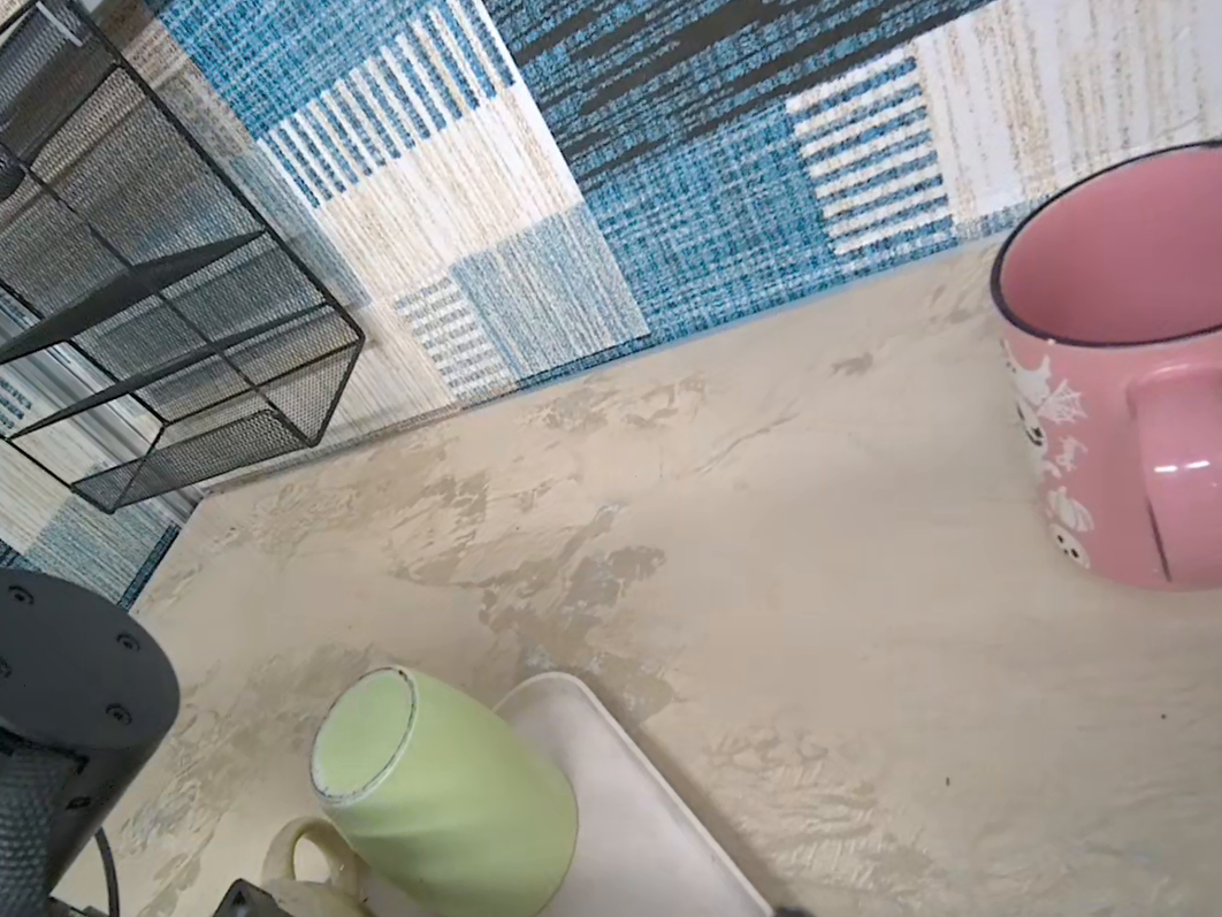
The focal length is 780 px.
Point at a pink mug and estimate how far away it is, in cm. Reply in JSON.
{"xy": [1180, 365], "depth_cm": 21.2}
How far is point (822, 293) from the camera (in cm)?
51.0
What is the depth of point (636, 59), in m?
0.470
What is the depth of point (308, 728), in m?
0.520
